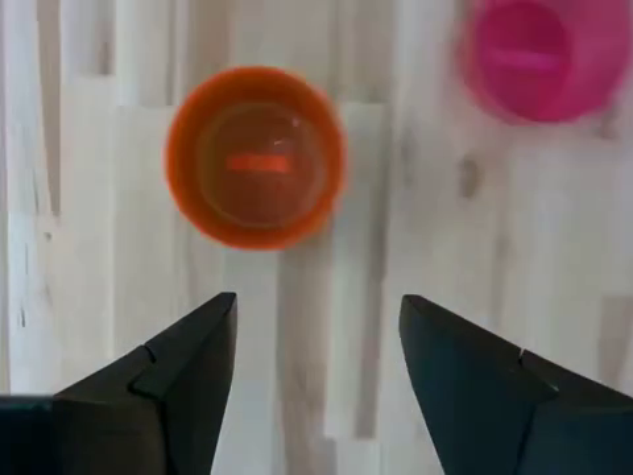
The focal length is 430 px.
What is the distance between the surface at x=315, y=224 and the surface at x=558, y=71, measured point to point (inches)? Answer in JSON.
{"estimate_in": 9.2}
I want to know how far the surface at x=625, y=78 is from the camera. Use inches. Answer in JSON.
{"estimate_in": 13.8}
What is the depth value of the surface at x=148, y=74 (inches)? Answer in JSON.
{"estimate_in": 13.0}
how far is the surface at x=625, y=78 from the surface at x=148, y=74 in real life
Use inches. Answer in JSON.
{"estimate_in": 14.8}
